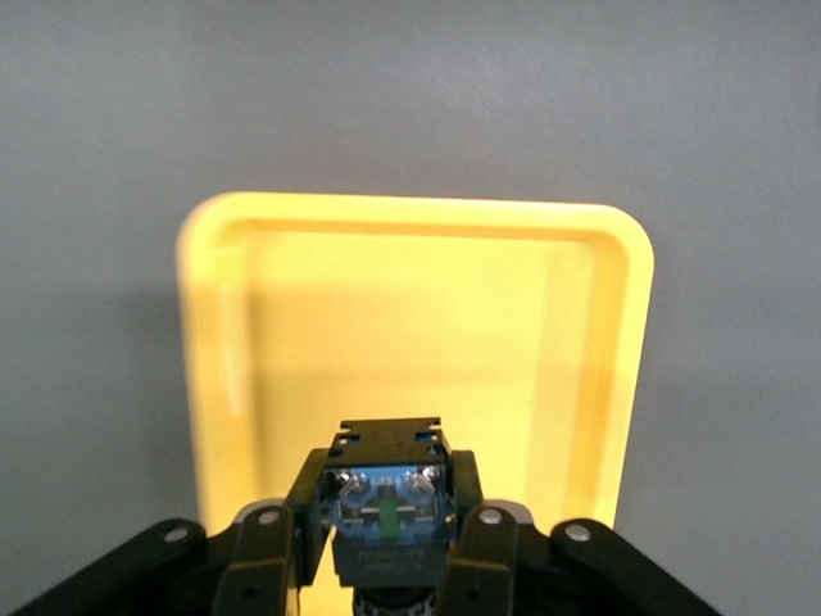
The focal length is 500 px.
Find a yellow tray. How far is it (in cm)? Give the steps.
Location: (489, 317)
Opposite edges: (188, 363), (638, 361)
Size in pixels = sqrt((638 - 188)**2 + (363 - 361)**2) = 450 px
Physical size ~ 26.7 cm
Distance = focal length * physical size / size in pixels = 500 * 26.7 / 450 = 29.7 cm
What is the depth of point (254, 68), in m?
0.278
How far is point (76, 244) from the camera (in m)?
0.301
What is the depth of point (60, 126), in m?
0.284
